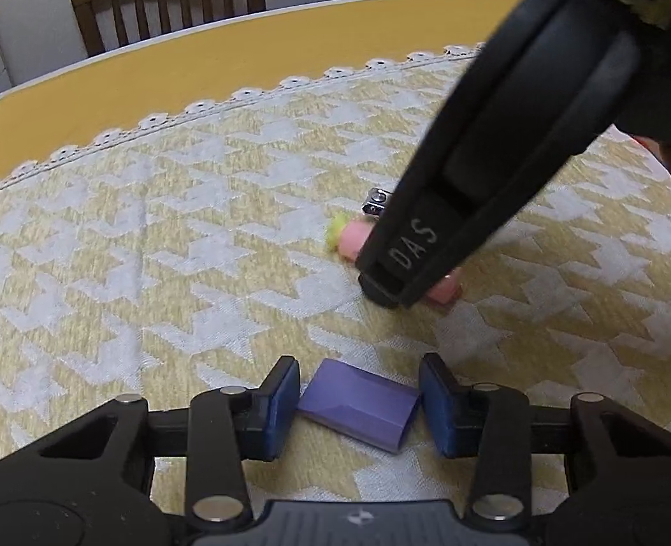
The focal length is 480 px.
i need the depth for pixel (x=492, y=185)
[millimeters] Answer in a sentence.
The camera sees pixel (x=492, y=185) at a depth of 70 millimeters.
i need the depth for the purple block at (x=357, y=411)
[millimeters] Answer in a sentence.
The camera sees the purple block at (x=357, y=411) at a depth of 145 millimeters.
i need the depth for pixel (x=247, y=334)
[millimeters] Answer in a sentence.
The camera sees pixel (x=247, y=334) at a depth of 183 millimeters.
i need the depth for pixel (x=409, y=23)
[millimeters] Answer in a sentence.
The camera sees pixel (x=409, y=23) at a depth of 396 millimeters.
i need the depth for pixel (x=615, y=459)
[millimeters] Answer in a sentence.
The camera sees pixel (x=615, y=459) at a depth of 64 millimeters.
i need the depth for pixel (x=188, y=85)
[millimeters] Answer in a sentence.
The camera sees pixel (x=188, y=85) at a depth of 333 millimeters.
